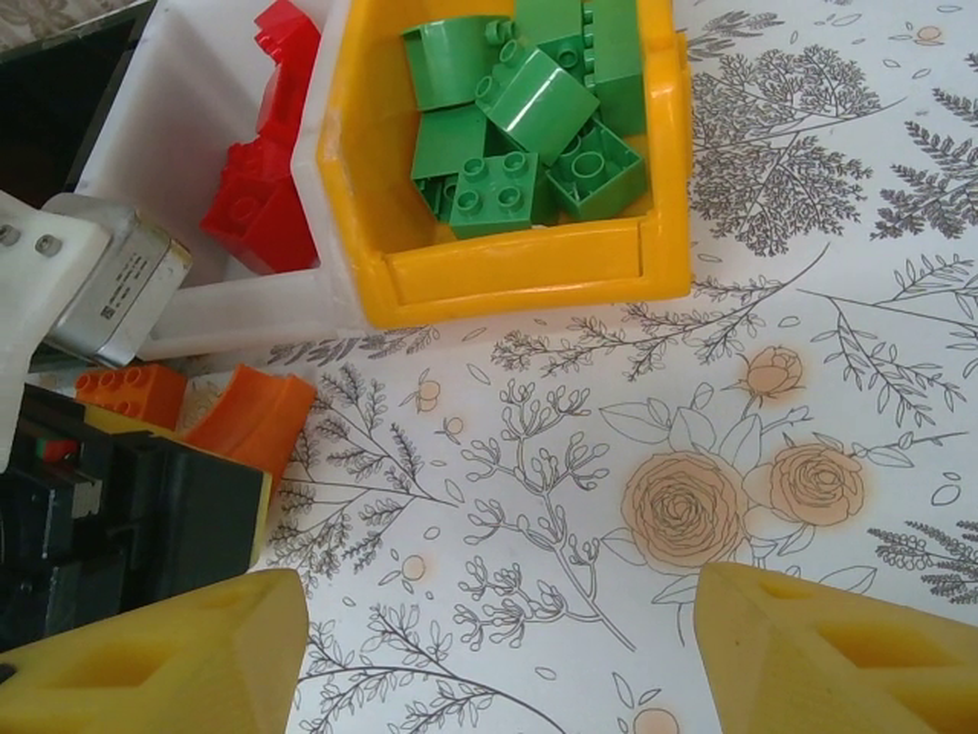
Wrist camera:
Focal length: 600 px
**Question:** What's the horizontal offset of the yellow container seen at <419, 276> from the tool tip in this view?
**Answer:** 0.027 m to the left

**Question:** left or right of the gripper, the white container seen at <188, 100>?
**Answer:** left

**Question:** Along the gripper's forward direction, how far do the fingertips have left to the yellow container seen at <419, 276>?
**Answer:** 0.142 m

